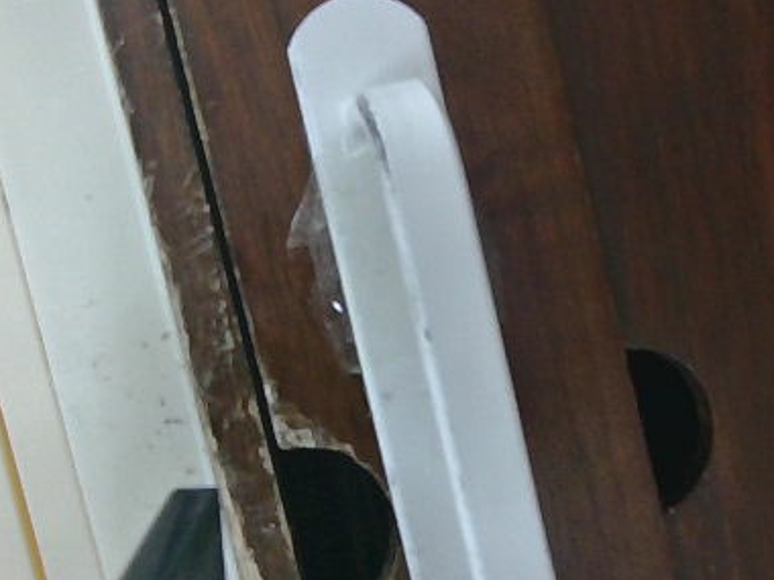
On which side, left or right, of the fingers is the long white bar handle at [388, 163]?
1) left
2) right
1) left
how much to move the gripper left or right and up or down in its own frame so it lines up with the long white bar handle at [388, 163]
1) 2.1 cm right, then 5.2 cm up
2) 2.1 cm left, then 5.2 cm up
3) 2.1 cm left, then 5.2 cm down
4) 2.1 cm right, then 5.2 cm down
2) 2.1 cm left, then 5.2 cm up
